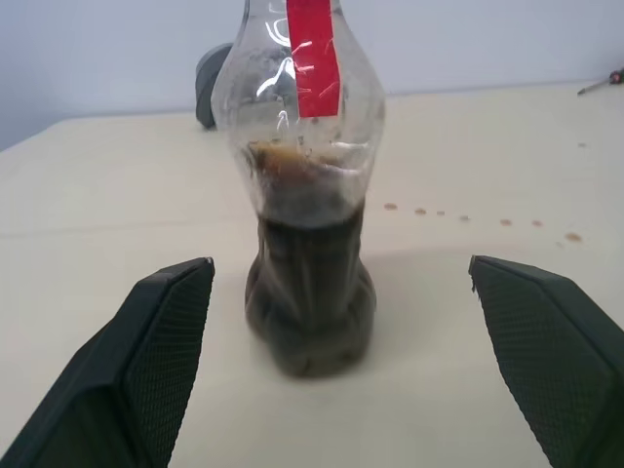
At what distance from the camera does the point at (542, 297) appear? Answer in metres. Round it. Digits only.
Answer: 0.07
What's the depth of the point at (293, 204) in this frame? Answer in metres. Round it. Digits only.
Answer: 0.12
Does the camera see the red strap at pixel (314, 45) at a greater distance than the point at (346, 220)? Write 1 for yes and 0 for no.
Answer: 0
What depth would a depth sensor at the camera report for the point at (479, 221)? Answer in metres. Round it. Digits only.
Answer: 0.26
